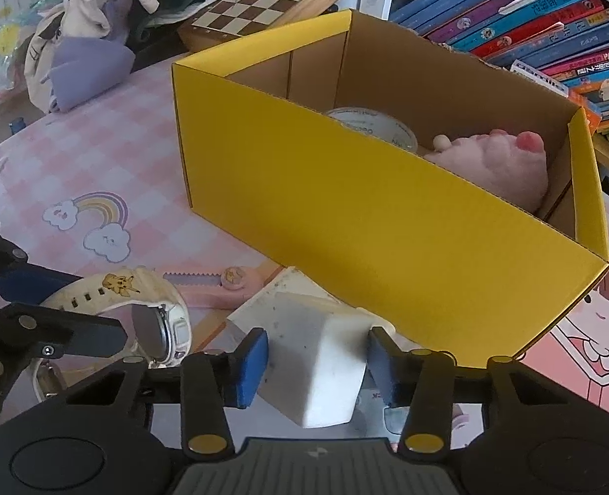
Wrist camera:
Depth estimate for the tape roll, please. Reply in plain English. -> Around 31.4 cm.
Where in the image can you see a pink plush? -> (x=501, y=162)
Estimate depth: the yellow box near (x=377, y=217). Reply in plain English. -> 16.8 cm or so.
Point to the white block. -> (x=316, y=365)
